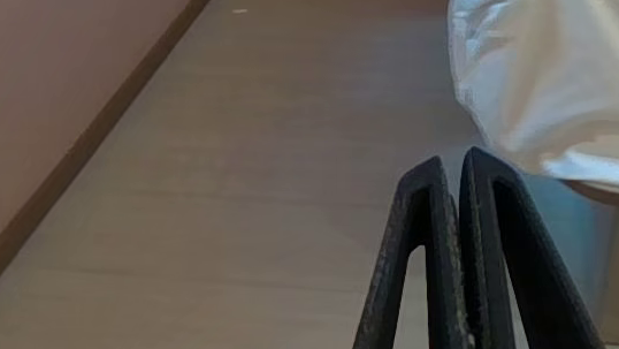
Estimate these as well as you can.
### Give me the depth of point (563, 136). Answer in a sentence.
Along the camera's viewing axis, point (563, 136) is 2.4 ft out.

### How far does the camera sit from point (414, 71)? Answer in a sentence.
In camera coordinates, point (414, 71) has a depth of 5.2 ft.

### How far away does point (83, 196) sit from the point where this was shot? Answer in a sentence.
The range from the camera to point (83, 196) is 4.3 ft.

### Tell me how far into the scene point (135, 77) sits, measured from the camera. Answer in a sentence.
From the lens, point (135, 77) is about 5.2 ft away.

### Can you tell if point (36, 184) is more than 7 ft away from the camera?
no

### quick check: point (314, 142) or point (565, 30) closer to cam? Answer in a sentence.
Looking at point (314, 142) and point (565, 30), what sits nearer the lens is point (565, 30).

### Taking depth into account, what's the distance between point (83, 196) and point (563, 136)? Answer in a sentence.
The estimated distance from point (563, 136) to point (83, 196) is 2.8 ft.

